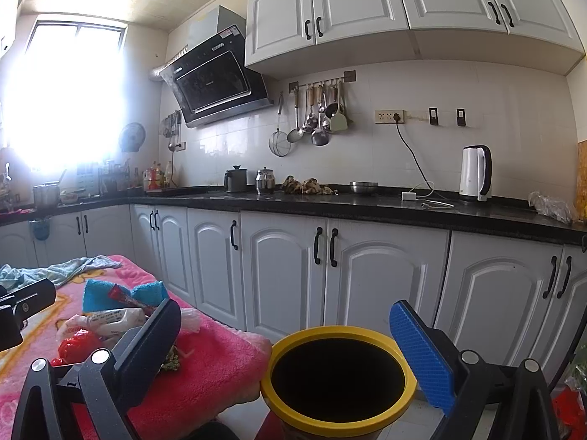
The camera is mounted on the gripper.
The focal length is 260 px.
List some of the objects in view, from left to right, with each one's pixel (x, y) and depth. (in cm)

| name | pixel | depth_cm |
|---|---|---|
| light blue cloth | [95, 297] | 32.3 |
| black range hood | [211, 82] | 154.1 |
| stainless steel pot | [265, 179] | 134.1 |
| metal strainer | [279, 145] | 151.2 |
| metal ladle | [294, 135] | 145.8 |
| metal bowl | [366, 188] | 114.1 |
| white electric kettle | [475, 184] | 81.2 |

